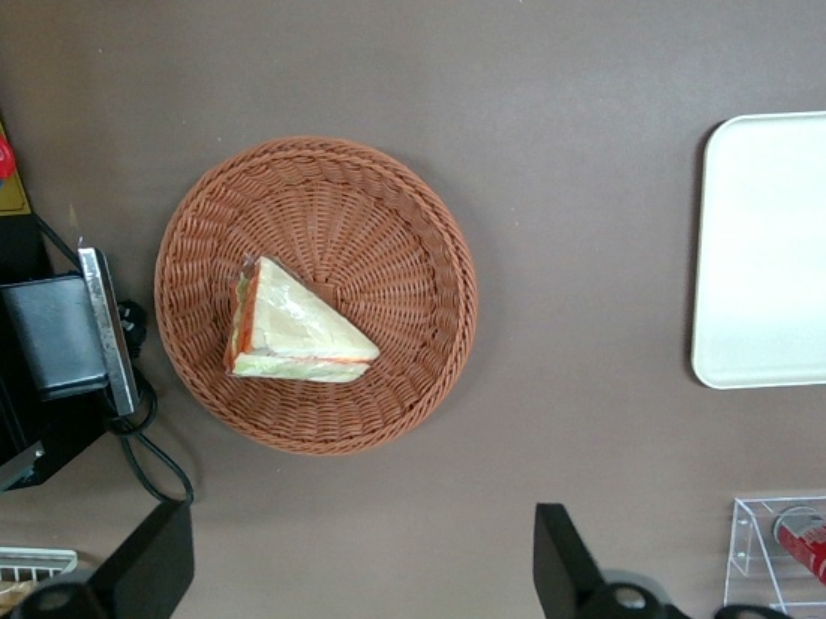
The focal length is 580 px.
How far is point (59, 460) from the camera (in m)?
0.515
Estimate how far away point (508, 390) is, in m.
0.602
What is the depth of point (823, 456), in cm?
61.7
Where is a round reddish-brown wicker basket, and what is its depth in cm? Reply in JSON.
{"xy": [329, 207], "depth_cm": 54.1}
